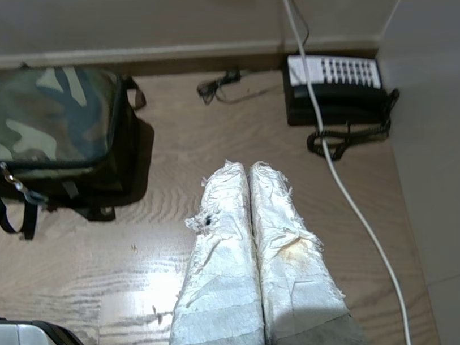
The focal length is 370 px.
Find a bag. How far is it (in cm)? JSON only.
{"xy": [34, 130], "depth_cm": 61.7}
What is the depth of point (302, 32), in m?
0.769
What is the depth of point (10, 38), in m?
0.756
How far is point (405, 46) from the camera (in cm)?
69.6
